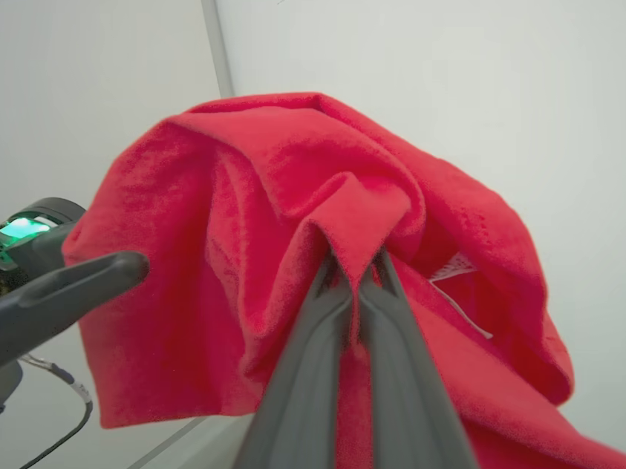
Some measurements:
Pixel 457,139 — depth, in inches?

19.4 in from the camera.

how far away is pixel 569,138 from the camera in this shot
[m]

I'd say 0.400 m.

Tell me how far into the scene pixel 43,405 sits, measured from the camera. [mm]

583 mm from the camera.

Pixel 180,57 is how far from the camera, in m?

Roughly 0.680 m from the viewpoint.

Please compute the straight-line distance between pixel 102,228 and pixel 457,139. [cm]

Somewhere around 46.9 cm.

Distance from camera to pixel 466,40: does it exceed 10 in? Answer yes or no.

yes

